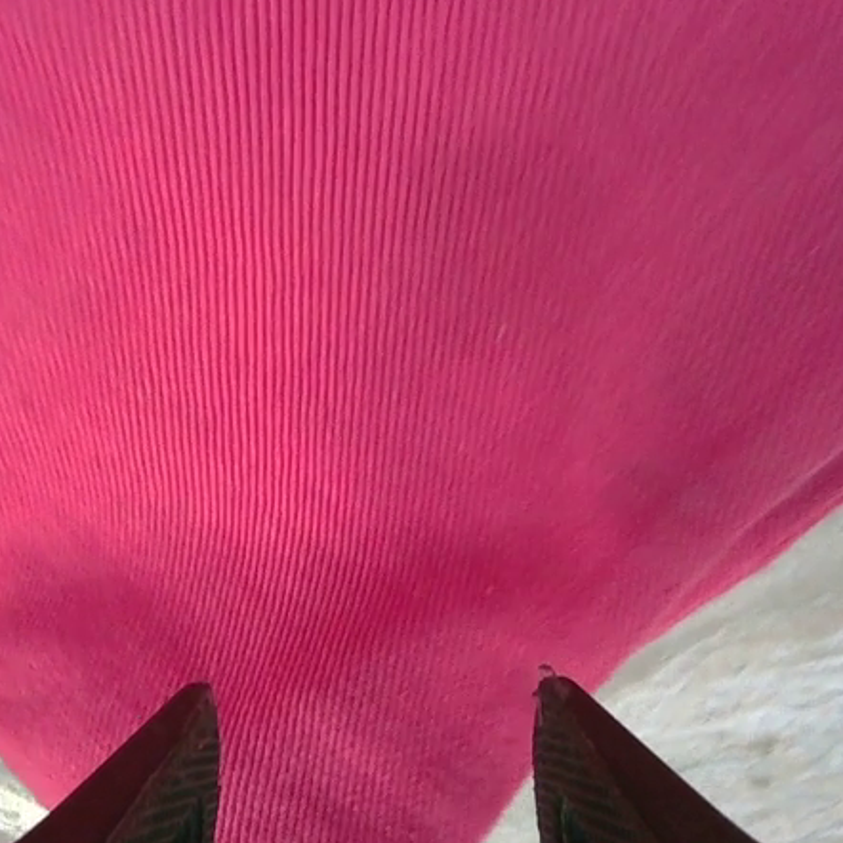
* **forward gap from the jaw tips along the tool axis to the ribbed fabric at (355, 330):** 2.8 centimeters.
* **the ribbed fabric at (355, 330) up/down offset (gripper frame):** Up: 4.3 centimeters.
